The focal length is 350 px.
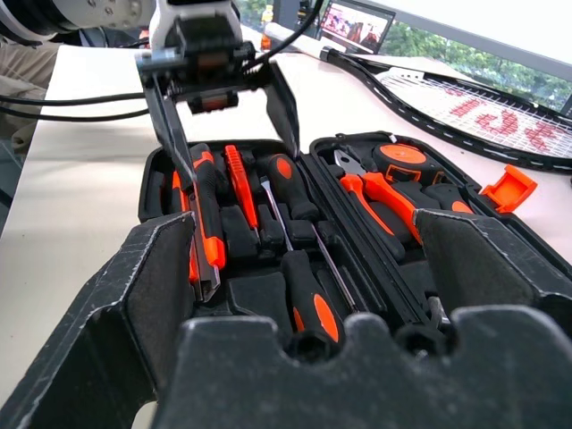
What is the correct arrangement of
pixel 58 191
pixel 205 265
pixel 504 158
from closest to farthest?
pixel 205 265 < pixel 58 191 < pixel 504 158

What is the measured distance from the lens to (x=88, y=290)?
6.1 centimetres

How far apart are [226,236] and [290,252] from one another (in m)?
0.05

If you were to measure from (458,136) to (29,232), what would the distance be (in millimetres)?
476

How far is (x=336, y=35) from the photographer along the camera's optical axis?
93.7 centimetres

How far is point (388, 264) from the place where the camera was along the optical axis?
236 mm

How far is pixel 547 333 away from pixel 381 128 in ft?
1.57

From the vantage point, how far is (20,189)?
0.29 m

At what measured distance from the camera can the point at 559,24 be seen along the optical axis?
0.69 metres

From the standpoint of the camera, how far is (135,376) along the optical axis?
6.4 centimetres

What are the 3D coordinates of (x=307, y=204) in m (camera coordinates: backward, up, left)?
(-0.280, 0.007, -0.021)

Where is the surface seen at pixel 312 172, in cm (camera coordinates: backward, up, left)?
(-31.4, 3.5, -2.8)

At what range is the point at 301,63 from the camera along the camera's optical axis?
2.271ft

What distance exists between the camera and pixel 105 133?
37.4 cm

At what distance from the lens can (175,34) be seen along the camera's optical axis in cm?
21.4

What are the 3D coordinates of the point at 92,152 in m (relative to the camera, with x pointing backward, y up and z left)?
(-0.343, 0.059, 0.184)

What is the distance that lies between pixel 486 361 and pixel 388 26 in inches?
36.35

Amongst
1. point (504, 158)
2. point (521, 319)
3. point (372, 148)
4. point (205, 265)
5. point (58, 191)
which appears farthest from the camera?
point (504, 158)

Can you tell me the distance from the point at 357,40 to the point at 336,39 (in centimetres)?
7.6

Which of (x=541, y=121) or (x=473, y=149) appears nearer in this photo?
(x=473, y=149)

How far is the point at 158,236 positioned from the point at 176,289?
0.01 metres

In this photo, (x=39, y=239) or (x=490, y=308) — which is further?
(x=39, y=239)
